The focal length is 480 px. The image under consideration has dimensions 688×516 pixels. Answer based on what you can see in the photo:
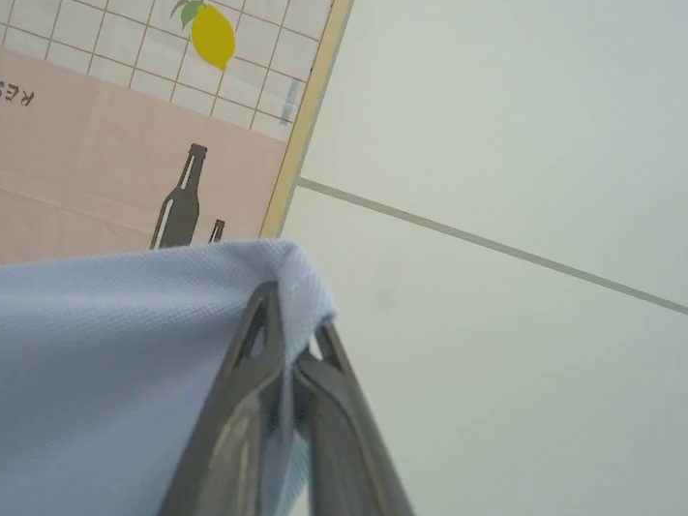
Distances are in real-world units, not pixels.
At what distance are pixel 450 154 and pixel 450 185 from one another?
1.82 inches

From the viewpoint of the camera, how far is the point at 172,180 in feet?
1.87

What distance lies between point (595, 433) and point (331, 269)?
589 millimetres

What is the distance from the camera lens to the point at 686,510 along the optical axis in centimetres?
102.2

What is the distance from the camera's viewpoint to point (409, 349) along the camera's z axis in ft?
2.63

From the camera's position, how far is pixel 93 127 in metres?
0.54

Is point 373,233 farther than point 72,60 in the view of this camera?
Yes

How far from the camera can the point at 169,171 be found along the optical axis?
1.863 feet

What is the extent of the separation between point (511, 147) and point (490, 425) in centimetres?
47.0

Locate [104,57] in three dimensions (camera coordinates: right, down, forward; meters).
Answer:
(-0.288, -0.243, 0.532)

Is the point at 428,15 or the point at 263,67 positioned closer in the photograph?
the point at 263,67

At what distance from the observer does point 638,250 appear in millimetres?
861

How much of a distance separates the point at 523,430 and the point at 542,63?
60.9 centimetres

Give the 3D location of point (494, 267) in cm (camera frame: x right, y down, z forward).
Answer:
(24.0, 1.6, 81.1)

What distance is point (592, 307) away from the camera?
2.868ft

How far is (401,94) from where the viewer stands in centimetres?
70.6

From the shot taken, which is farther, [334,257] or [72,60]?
[334,257]
